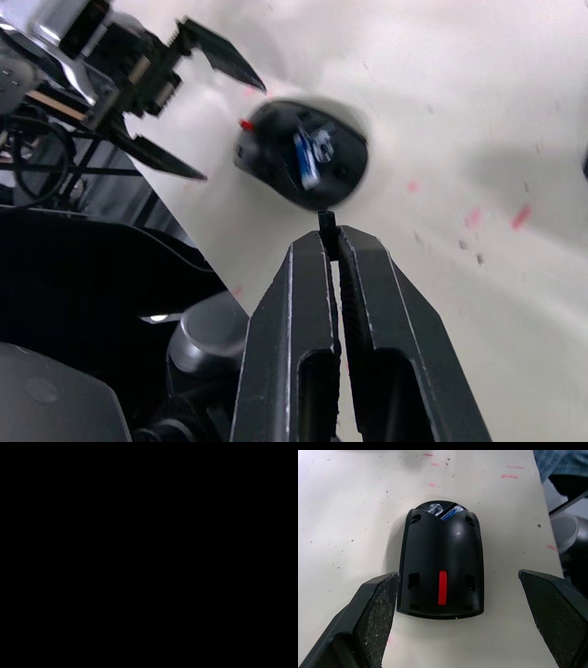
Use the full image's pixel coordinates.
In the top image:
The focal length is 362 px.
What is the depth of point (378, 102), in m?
0.23
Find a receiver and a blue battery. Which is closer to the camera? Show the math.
Receiver: pixel (326, 219), depth ≈ 10.2 cm
Blue battery: pixel (305, 156), depth ≈ 21.7 cm
Depths: 10.2 < 21.7
Answer: receiver
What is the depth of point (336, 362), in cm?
6.1
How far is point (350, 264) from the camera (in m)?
0.08
